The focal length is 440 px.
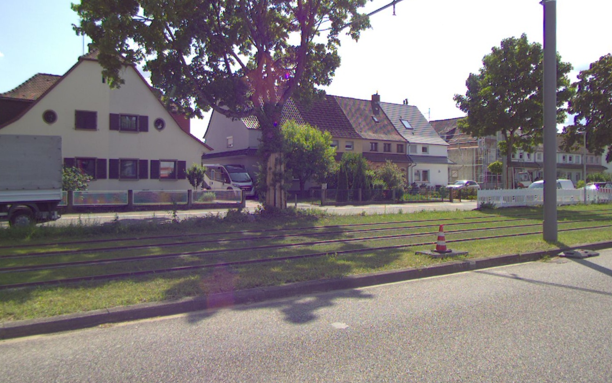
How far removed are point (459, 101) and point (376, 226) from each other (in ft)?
54.2

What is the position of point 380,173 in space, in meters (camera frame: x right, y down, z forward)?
(5.46, -1.33, 33.85)

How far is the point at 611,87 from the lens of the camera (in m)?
38.5

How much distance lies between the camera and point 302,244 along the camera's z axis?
414 inches

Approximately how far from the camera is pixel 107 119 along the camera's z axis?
2647 centimetres

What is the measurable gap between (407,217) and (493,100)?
1227cm

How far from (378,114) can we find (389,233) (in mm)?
38523

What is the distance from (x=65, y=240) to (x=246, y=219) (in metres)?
6.07

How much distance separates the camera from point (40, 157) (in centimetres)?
1258

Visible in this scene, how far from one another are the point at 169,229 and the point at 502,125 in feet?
69.5

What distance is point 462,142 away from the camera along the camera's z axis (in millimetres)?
54638

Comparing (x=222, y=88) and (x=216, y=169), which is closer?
(x=222, y=88)

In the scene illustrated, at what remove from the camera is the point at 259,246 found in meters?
9.97

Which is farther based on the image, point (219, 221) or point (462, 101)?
point (462, 101)

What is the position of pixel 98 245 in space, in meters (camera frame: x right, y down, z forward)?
(-4.59, 1.16, 9.48)

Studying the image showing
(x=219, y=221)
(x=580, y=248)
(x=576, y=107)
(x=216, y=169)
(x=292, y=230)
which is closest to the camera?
(x=580, y=248)

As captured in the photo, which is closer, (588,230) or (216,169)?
(588,230)

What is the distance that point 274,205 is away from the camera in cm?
1756

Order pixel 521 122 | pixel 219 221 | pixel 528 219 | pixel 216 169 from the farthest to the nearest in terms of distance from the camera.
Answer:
pixel 216 169 > pixel 521 122 > pixel 528 219 > pixel 219 221

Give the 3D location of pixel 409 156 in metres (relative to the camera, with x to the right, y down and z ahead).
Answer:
(10.78, -3.62, 48.05)

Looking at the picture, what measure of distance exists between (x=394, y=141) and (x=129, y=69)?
29344 millimetres

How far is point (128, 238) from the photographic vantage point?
35.3 feet

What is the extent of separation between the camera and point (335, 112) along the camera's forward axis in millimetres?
45797
